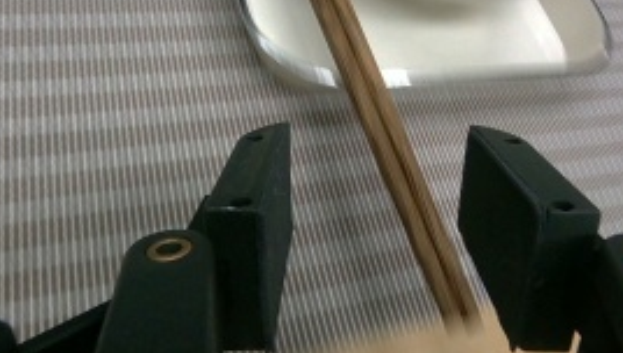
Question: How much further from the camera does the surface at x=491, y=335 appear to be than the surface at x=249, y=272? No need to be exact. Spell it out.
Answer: Seven centimetres

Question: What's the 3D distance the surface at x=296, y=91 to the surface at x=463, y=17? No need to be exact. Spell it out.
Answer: Eight centimetres

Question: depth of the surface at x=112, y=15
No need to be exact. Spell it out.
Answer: Sixteen centimetres

